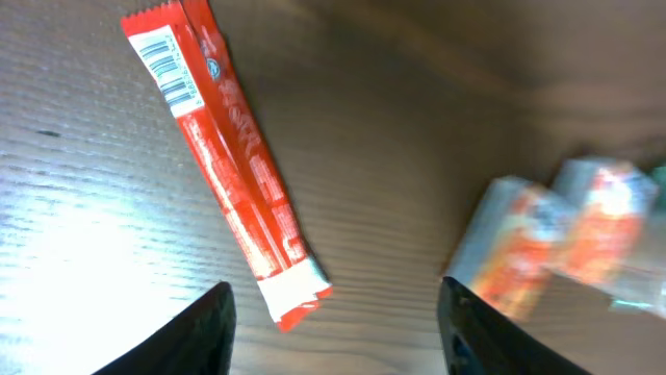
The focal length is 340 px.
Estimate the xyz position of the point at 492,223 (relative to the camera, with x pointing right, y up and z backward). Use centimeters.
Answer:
(9.6, -2.2, -19.7)

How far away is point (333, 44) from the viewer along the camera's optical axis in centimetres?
16.0

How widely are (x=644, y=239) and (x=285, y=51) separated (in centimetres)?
25.2

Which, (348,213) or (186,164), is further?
(348,213)

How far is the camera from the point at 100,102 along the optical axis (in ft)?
0.43

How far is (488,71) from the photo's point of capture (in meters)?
0.20

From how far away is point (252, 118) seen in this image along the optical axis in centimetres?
15.2

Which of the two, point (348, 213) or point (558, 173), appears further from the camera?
point (558, 173)

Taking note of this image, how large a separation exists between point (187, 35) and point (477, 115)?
0.16 metres

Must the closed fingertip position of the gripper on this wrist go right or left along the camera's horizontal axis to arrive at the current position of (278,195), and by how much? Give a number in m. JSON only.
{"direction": "left", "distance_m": 0.024}

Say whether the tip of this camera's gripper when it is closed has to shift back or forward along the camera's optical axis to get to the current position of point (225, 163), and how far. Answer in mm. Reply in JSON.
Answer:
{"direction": "forward", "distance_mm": 52}

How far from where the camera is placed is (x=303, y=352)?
7.46 inches

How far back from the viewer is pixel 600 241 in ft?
0.72

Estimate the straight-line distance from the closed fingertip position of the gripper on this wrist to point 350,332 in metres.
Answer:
0.12

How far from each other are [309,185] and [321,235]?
0.03 m

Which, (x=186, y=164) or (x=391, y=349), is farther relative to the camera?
(x=391, y=349)

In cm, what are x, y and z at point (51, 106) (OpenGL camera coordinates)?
(-10.6, 3.0, -12.7)

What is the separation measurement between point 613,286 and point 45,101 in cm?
33.7

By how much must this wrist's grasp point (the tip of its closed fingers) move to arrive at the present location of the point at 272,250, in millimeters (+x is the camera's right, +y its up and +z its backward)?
(-28, 3, -70)

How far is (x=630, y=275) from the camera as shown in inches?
8.59

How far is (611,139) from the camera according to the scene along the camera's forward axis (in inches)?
9.76

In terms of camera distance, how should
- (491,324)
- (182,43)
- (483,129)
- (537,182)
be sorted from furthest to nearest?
1. (537,182)
2. (483,129)
3. (182,43)
4. (491,324)

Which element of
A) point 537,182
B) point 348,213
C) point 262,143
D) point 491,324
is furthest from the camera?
point 537,182

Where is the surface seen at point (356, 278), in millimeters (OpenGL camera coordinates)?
(15, -53, -192)

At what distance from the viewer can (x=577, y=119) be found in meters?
0.23

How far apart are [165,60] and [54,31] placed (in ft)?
0.12

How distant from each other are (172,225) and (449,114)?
0.510 feet
